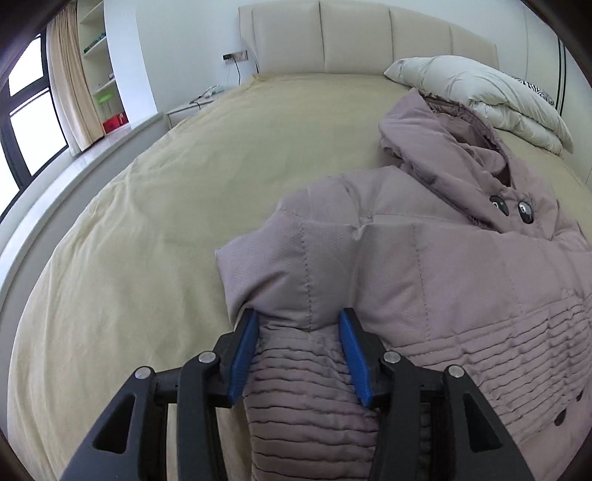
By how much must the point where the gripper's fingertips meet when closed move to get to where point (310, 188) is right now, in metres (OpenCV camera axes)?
(0.011, -0.085, 0.029)

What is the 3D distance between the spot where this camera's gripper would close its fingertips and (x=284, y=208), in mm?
69

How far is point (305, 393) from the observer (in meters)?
0.079

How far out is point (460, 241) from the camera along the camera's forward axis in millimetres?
112

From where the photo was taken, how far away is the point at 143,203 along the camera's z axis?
223 mm

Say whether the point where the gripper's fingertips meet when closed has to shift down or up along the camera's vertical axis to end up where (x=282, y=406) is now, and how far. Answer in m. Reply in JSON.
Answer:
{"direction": "down", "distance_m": 0.024}

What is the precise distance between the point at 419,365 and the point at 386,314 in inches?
1.22

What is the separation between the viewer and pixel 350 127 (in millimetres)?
327

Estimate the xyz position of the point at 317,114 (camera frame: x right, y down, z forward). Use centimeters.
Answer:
(4.2, -28.2, 38.7)

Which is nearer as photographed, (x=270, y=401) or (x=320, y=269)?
(x=270, y=401)

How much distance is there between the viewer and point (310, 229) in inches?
4.41

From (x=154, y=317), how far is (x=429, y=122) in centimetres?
31.0

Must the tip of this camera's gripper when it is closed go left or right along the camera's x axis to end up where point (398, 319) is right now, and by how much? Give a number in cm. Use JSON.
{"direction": "right", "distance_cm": 5.0}

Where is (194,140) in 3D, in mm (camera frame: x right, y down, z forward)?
(-193, -221, 357)

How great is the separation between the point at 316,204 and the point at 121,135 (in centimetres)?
137.7

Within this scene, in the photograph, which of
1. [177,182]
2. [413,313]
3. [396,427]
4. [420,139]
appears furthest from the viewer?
[177,182]

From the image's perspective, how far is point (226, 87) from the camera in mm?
1181

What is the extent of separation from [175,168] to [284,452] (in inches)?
13.39

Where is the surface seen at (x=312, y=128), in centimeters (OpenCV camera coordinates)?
(2.6, -20.8, 32.7)

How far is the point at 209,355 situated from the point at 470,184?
0.700ft

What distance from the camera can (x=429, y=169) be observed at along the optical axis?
0.504 feet

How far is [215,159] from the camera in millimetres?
276

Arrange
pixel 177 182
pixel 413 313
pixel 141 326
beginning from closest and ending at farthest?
1. pixel 413 313
2. pixel 141 326
3. pixel 177 182

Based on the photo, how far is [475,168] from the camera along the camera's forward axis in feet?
0.496

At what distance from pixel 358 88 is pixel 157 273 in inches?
35.10

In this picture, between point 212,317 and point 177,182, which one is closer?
point 212,317
